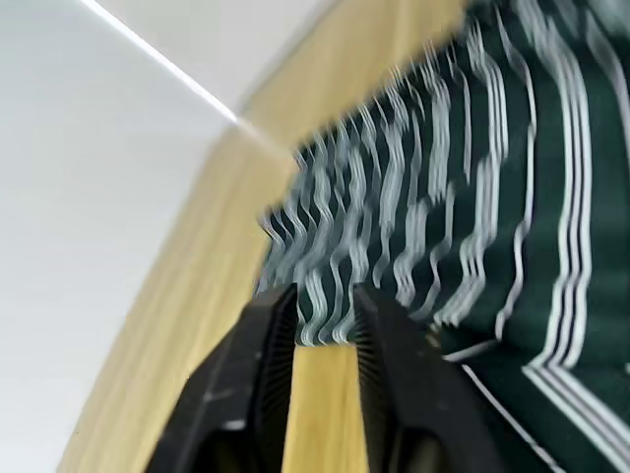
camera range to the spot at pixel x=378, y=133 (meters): 0.28
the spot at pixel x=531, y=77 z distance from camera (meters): 0.18
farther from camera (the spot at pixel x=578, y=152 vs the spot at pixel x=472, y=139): spot at pixel x=472, y=139
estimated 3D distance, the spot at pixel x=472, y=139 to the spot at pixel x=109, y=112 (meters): 0.85
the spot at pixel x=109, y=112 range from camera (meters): 0.72
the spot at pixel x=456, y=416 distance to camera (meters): 0.05
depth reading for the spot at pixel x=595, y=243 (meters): 0.12
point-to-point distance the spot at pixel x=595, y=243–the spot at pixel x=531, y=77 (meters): 0.12
